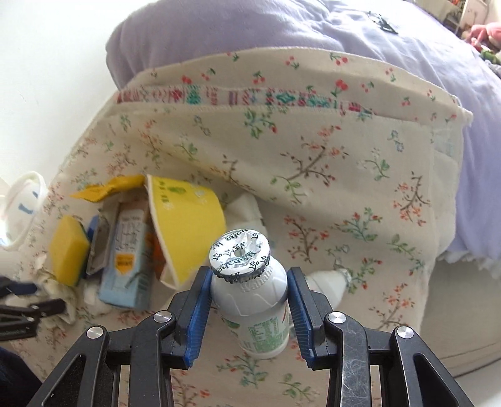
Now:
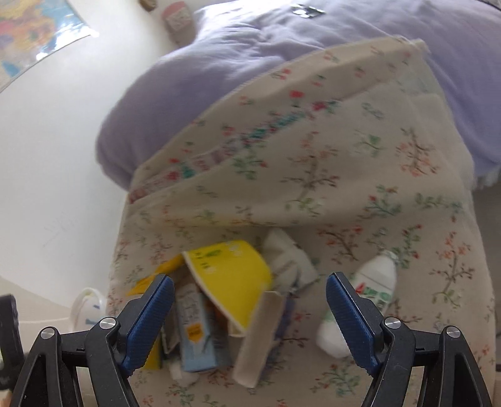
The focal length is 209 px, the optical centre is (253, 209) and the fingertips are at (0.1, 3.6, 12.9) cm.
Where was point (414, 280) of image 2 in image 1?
[353, 307]
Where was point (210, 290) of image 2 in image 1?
[160, 226]
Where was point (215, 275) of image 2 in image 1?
[170, 213]
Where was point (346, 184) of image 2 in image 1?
[338, 189]
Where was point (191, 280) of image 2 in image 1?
[143, 207]
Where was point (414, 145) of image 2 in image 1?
[414, 191]
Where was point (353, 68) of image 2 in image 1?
[403, 95]
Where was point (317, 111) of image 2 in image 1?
[350, 111]
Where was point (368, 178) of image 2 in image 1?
[360, 195]
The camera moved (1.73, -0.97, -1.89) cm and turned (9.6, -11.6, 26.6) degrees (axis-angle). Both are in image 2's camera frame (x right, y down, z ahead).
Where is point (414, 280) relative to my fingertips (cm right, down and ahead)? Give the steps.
Same point in image 1: (353, 307)
Lens distortion: too large to triangulate
Estimated depth ~ 17.7 cm
Right of the camera ~ 18.4 cm
Down from the camera ~ 8.1 cm
Offset = (right, down, depth) - fingertips = (18.4, 8.1, 17.7) - (0.1, 3.6, 12.9) = (18.3, 4.5, 4.8) cm
Would closing now pinch that exact spot? no
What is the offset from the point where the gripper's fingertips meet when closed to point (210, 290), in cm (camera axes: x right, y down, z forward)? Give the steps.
Same point in image 1: (160, 226)
Lens distortion: too large to triangulate
Estimated depth ~ 18.6 cm
Right of the camera ~ -4.0 cm
Down from the camera ~ 7.7 cm
Offset = (right, down, depth) - fingertips = (-4.0, 7.7, 18.6) - (0.1, 3.6, 12.9) = (-4.1, 4.1, 5.7) cm
Would closing now pinch that exact spot? no
